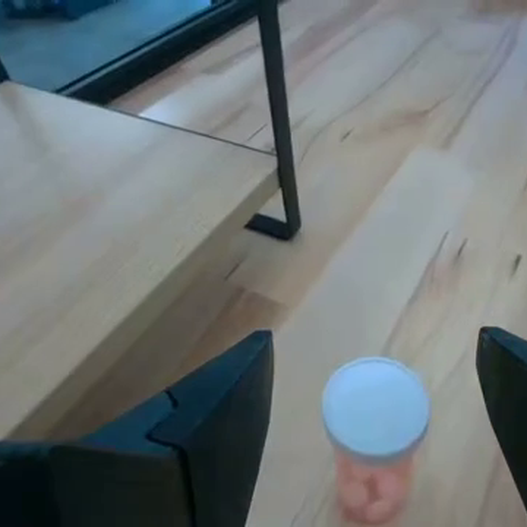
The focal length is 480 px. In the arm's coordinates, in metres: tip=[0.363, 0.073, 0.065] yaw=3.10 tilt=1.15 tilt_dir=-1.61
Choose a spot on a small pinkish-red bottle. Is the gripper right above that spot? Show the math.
Small pinkish-red bottle: at (374, 457)
Where the gripper would land: (372, 382)
Offset right in the picture ≈ 0.000 m
Offset up in the picture ≈ -0.017 m
Picture right, in the arm's axes = (cos(yaw), sin(yaw)) = (cos(3.10), sin(3.10)) = (-0.999, 0.042)
Picture up, in the arm's axes = (-sin(yaw), cos(yaw)) = (-0.042, -0.999)
Move = offset right × picture right + offset up × picture up = 0.000 × (-0.999, 0.042) + (-0.017) × (-0.042, -0.999) = (0.001, 0.017) m
Goal = tip + move = (0.363, 0.073) + (0.001, 0.017) = (0.364, 0.090) m
Distance to move = √(0.001² + 0.017²) = 0.017 m
Lined up (within 0.02 m)? 0.017 < 0.02, so yes
